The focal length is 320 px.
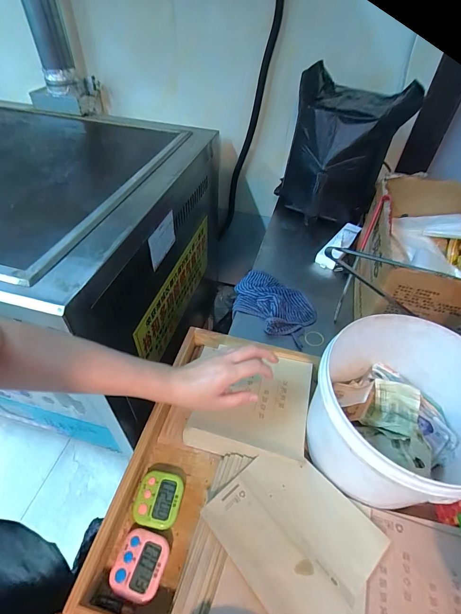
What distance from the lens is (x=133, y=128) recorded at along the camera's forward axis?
3.663 ft

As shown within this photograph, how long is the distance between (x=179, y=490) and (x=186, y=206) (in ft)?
2.548

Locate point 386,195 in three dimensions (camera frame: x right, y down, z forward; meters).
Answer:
(0.318, -0.227, 0.641)

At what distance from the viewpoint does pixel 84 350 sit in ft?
1.216

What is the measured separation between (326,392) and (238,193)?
111.9cm

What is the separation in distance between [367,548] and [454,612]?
4.19 inches

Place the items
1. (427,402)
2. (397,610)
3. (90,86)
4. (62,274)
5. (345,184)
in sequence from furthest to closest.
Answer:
(90,86) > (345,184) > (62,274) > (427,402) > (397,610)

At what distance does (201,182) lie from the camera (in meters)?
1.032

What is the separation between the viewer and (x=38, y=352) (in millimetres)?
336

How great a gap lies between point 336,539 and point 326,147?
0.798m

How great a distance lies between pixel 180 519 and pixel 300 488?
0.170 metres

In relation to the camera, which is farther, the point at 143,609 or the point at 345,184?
the point at 345,184

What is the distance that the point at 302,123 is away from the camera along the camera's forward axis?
0.799 metres

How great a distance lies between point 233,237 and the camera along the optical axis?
1529mm

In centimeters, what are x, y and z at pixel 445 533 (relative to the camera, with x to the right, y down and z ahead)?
(27.8, 29.4, 40.8)

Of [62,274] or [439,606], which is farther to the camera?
[62,274]

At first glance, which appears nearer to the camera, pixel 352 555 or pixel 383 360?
pixel 352 555

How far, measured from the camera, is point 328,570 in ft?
1.220

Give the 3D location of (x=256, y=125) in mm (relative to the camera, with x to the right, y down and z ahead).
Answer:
(89, -616, 1065)

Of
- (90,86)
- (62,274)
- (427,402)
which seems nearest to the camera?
(427,402)

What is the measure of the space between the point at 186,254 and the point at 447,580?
94.3 cm

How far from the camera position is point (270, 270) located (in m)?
0.872

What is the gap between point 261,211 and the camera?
1.413m
